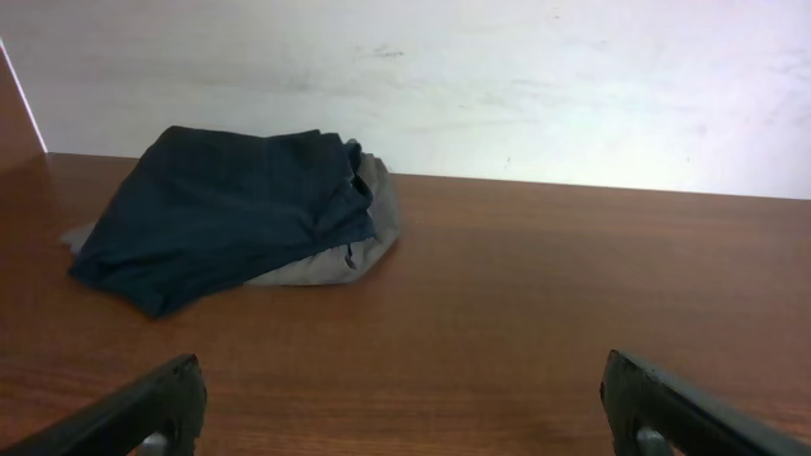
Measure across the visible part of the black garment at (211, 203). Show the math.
Actual size ≈ 30.5 cm
Endpoints: (80, 253), (359, 148)
Size in the image = √((359 - 80)² + (253 - 148)²) = 298 px
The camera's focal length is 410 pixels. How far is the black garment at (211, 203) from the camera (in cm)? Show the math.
Distance = focal length · actual size / size in the image = 410 · 30.5 / 298 = 42.0 cm
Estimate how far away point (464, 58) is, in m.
0.547
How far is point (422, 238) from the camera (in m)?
0.477
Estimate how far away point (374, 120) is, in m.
0.593
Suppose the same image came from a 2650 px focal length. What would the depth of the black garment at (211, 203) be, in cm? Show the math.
Distance = focal length · actual size / size in the image = 2650 · 30.5 / 298 = 271.2 cm
